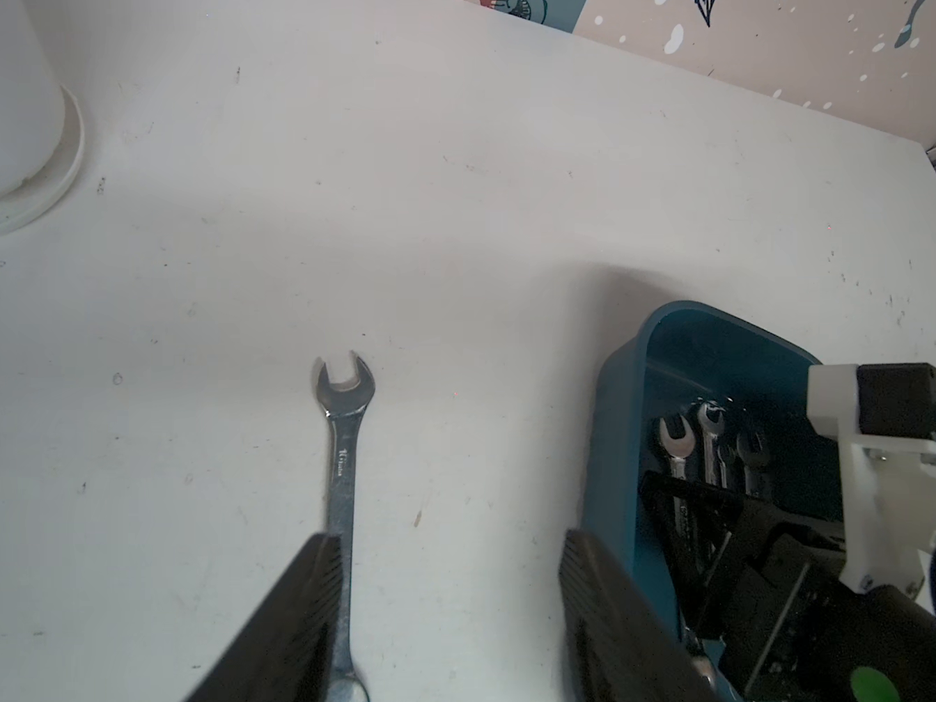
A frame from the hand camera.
Prompt: Question for the scene: gripper goes 110mm ahead in its facing direction — is the wrench located at x=345, y=402 still beyond it? Write 1 for yes and 0 for no.
Response: 1

Prompt: The gripper needs to line up with the wrench located at x=345, y=402; what side-to-side move does that take?
Response: Around 64mm to the left.

